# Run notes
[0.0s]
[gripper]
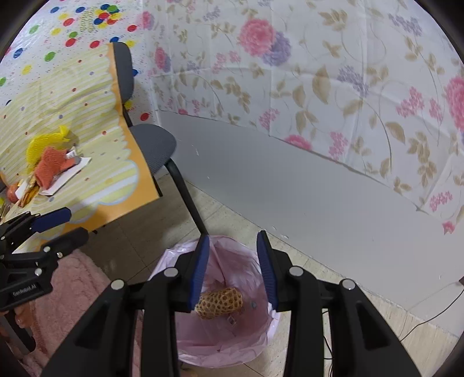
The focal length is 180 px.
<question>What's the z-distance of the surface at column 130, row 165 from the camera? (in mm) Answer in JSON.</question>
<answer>{"answer_mm": 272}</answer>
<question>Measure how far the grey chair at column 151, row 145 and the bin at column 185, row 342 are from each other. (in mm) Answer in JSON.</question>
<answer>{"answer_mm": 401}</answer>
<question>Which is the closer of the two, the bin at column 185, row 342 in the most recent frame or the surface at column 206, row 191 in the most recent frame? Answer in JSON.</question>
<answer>{"answer": "bin at column 185, row 342 in the most recent frame"}</answer>
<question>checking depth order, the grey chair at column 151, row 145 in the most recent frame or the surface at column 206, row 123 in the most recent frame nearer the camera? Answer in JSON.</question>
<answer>{"answer": "grey chair at column 151, row 145 in the most recent frame"}</answer>
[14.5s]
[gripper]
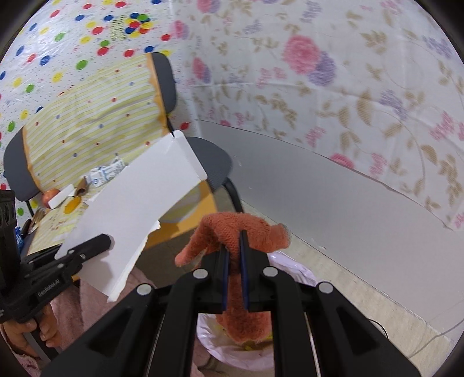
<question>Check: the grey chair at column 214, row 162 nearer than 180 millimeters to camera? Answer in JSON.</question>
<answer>{"answer": false}</answer>
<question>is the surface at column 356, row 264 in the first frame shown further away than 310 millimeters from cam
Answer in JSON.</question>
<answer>{"answer": true}</answer>
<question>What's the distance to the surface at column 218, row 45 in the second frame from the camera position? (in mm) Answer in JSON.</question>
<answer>{"answer_mm": 472}</answer>
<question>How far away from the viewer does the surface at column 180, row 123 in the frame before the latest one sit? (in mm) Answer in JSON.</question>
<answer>{"answer_mm": 715}</answer>
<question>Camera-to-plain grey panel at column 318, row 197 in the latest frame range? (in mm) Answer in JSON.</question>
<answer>{"answer_mm": 522}</answer>
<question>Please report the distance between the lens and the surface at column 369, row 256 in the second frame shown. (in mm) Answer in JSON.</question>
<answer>{"answer_mm": 433}</answer>
